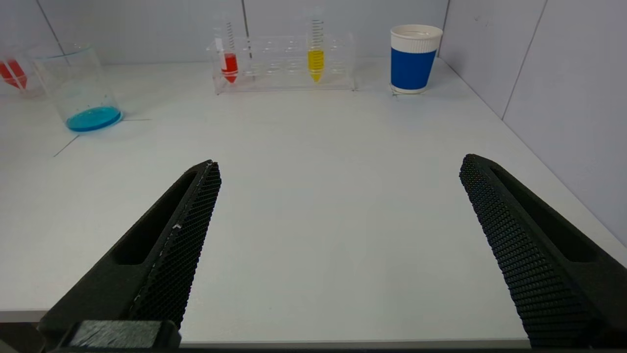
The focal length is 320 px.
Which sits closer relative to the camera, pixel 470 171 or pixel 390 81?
pixel 470 171

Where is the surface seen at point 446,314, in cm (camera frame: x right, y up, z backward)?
(9.3, -9.5, -22.5)

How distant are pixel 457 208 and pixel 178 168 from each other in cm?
30.9

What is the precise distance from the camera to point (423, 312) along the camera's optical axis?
0.226 meters

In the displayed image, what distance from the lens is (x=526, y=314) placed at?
8.4cm

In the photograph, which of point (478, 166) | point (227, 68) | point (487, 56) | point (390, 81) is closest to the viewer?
point (478, 166)

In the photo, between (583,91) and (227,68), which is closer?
(583,91)

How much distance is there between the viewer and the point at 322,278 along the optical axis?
0.252 metres

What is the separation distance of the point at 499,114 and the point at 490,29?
0.433ft

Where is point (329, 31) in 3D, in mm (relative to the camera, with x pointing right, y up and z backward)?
(29, 304, -647)

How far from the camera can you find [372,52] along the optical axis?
67.1 cm

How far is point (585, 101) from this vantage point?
307 mm

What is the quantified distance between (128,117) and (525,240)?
53.6 centimetres

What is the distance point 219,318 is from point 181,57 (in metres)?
0.620

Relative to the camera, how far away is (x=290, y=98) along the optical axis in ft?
1.707

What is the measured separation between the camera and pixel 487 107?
0.480 m

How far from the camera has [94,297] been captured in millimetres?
68

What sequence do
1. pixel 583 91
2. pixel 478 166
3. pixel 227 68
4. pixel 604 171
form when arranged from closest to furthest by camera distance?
pixel 478 166 < pixel 604 171 < pixel 583 91 < pixel 227 68

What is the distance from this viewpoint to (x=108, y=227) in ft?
0.991

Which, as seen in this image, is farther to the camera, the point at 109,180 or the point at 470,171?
the point at 109,180

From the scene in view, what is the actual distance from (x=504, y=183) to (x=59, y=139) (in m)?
0.536

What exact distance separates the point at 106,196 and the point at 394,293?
30.8 centimetres

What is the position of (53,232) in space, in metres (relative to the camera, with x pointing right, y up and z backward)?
(-0.247, -0.049, -0.298)
